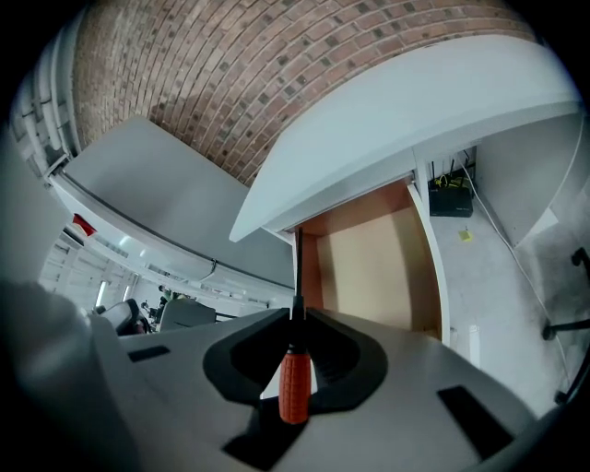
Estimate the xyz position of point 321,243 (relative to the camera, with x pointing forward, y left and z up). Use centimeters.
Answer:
(42.5, -7.3, -1.1)

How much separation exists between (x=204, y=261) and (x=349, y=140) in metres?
0.613

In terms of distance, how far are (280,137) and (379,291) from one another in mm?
651

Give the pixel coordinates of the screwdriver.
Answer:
(296, 383)

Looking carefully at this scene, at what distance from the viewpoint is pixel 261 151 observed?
0.674m

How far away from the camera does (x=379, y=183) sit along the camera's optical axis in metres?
0.192

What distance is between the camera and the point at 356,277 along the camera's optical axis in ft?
1.100

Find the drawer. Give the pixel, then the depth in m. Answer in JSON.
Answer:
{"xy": [377, 266], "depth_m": 0.305}

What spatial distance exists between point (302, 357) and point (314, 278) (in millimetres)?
291

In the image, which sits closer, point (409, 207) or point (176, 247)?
point (409, 207)

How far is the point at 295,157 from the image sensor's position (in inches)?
9.94

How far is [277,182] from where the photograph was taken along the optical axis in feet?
0.809

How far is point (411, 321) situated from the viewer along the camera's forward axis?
228 millimetres

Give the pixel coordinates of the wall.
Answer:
[277,64]

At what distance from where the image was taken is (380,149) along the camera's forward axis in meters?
0.108

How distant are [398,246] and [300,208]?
23.9 centimetres

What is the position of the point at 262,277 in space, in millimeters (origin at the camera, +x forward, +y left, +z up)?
(699, 182, -191)

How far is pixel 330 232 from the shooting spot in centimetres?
40.2

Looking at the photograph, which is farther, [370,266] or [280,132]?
[280,132]

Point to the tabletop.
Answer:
[414,101]

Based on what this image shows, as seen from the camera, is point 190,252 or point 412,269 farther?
point 190,252
